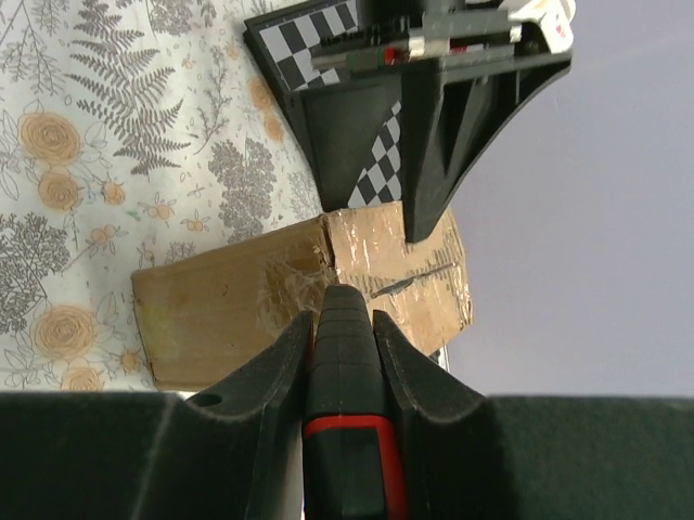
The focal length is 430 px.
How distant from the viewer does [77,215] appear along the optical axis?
327mm

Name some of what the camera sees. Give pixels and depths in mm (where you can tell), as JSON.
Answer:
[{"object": "express box", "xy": [228, 309], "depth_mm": 272}, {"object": "red band", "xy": [345, 421]}]

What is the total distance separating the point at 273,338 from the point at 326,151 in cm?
11.7

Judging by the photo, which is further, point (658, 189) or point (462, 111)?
point (658, 189)

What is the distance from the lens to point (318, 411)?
0.275 ft

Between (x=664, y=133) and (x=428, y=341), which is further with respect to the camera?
(x=664, y=133)

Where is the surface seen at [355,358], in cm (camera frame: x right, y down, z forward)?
(0.2, 2.3, 10.4)

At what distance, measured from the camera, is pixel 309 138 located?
0.252m

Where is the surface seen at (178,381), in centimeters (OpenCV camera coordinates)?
(-13.0, 9.0, 32.5)

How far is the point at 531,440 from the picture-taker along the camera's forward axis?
3.2 centimetres

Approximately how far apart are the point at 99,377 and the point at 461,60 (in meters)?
0.330

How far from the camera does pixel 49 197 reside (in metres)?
0.313

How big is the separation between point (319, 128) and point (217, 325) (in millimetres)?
142

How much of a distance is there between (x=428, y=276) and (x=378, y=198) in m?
0.349

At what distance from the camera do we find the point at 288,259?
0.761 feet

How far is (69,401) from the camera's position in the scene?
0.110ft

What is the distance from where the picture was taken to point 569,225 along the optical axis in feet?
2.197
